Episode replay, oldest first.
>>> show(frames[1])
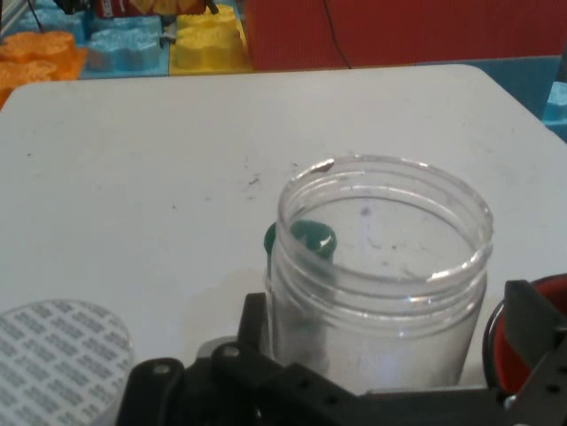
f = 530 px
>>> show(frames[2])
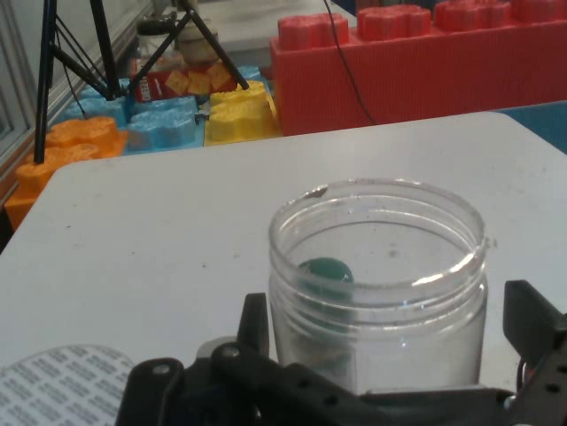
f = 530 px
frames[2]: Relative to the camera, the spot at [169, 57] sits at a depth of 108.5 cm.
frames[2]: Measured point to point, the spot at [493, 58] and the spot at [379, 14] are 21.0 cm apart.
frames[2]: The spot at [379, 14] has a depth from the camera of 91.1 cm.
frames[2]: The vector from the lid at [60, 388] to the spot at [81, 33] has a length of 149.1 cm.
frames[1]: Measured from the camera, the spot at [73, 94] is 61.3 cm away.
